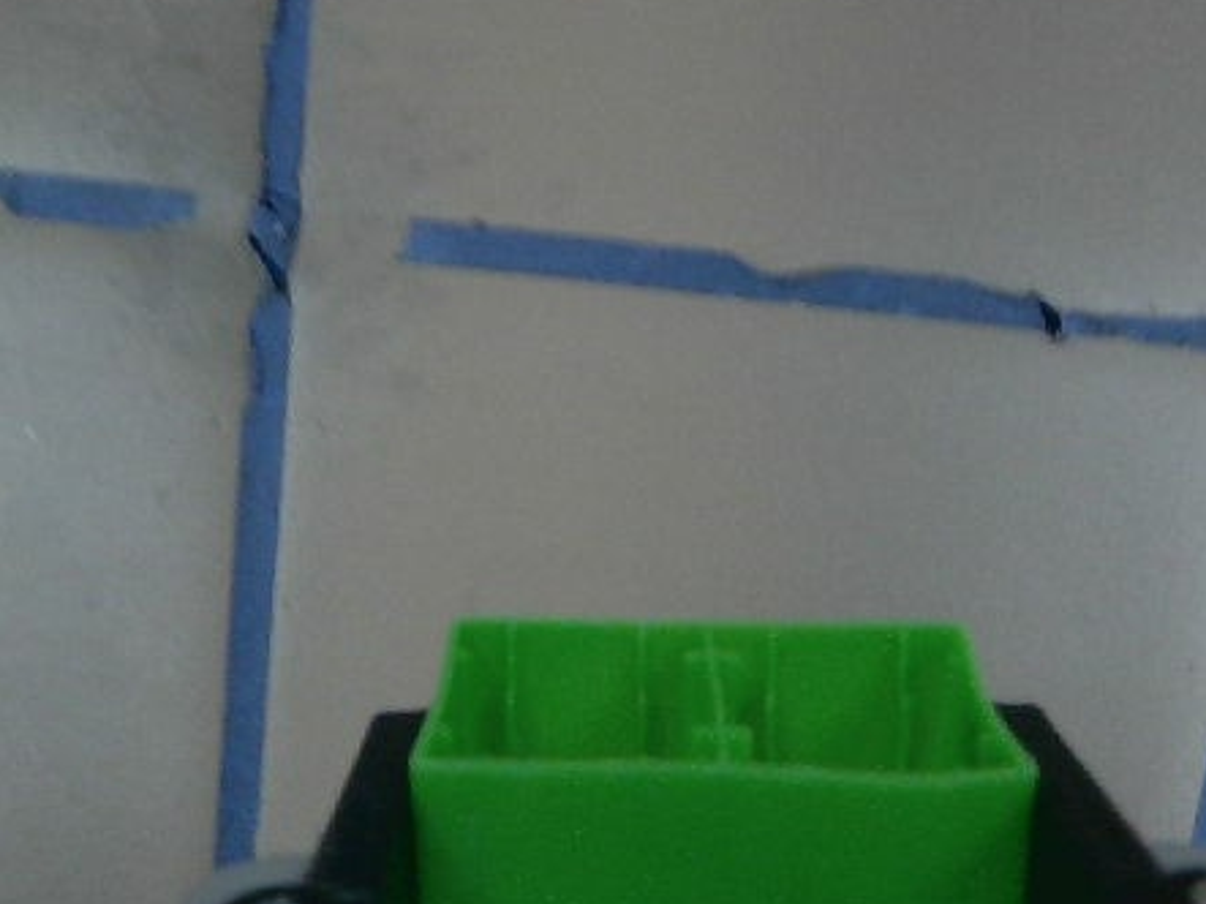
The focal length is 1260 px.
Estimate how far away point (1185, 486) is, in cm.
29.8
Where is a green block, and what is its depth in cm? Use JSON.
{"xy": [638, 791], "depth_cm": 12.9}
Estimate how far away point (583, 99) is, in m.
0.276
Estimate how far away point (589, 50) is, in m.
0.274
